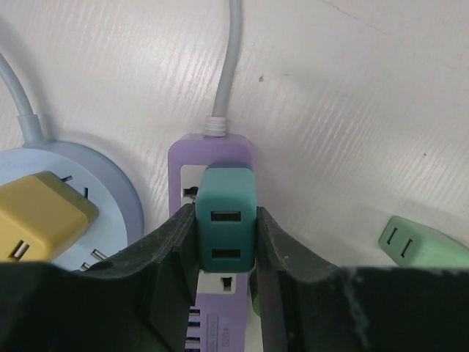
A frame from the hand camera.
true width of the teal plug at (227, 198): 26mm
the teal plug at (227, 198) longest dimension: 55mm
camera-to-green plug at (412, 245) distance: 171mm
distance from camera to the teal plug at (227, 198): 122mm
d(the green plug at (412, 245), the yellow plug at (46, 215)): 203mm
